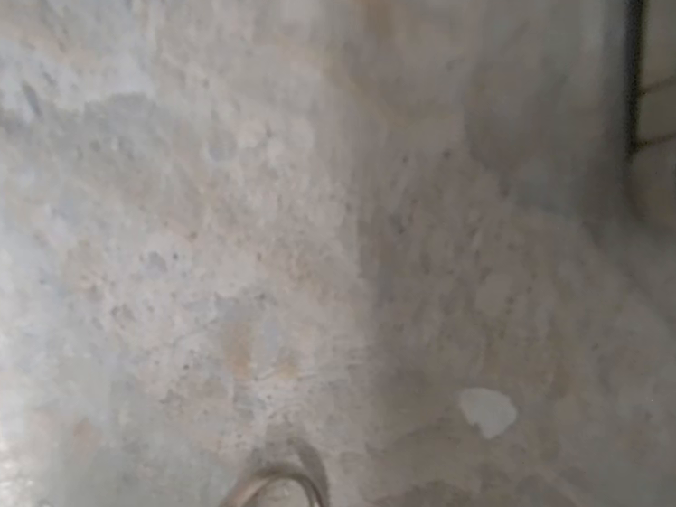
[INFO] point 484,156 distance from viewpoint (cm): 9.6
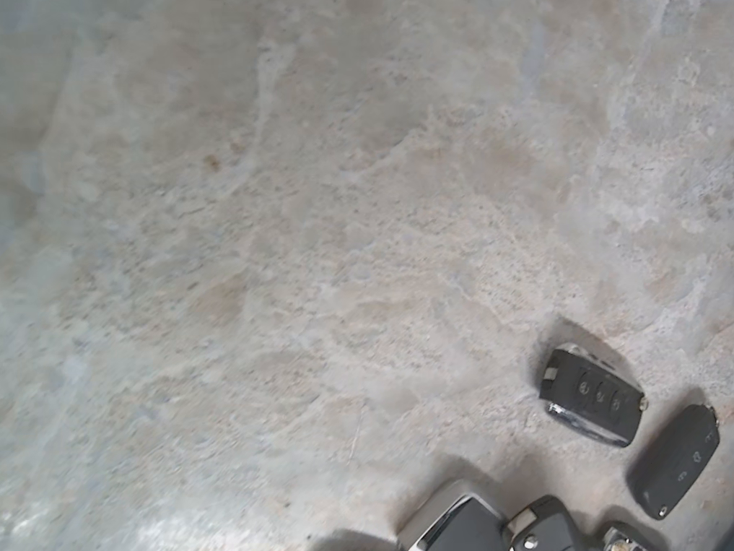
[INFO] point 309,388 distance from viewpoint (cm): 18.6
